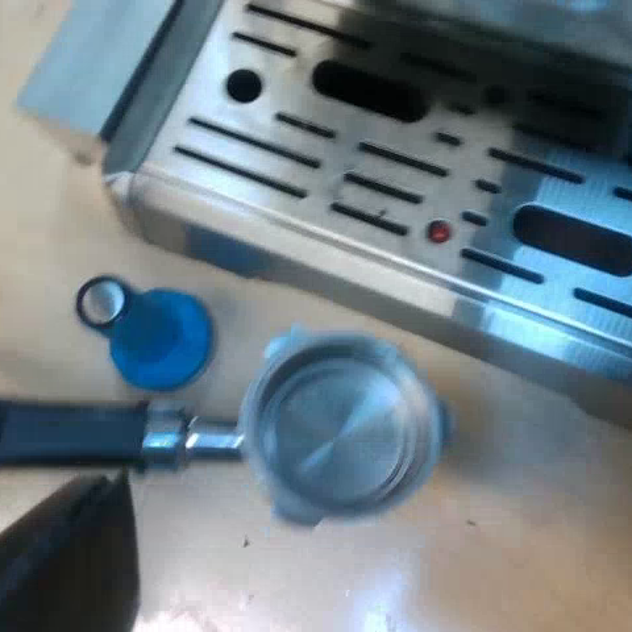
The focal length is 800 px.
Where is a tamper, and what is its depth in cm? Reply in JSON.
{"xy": [157, 329], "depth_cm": 36.3}
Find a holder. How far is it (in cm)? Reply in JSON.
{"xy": [344, 428], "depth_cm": 27.8}
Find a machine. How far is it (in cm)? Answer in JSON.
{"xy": [481, 225], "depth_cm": 33.9}
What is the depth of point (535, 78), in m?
0.354
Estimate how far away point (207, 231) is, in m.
0.363
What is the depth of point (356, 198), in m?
0.350
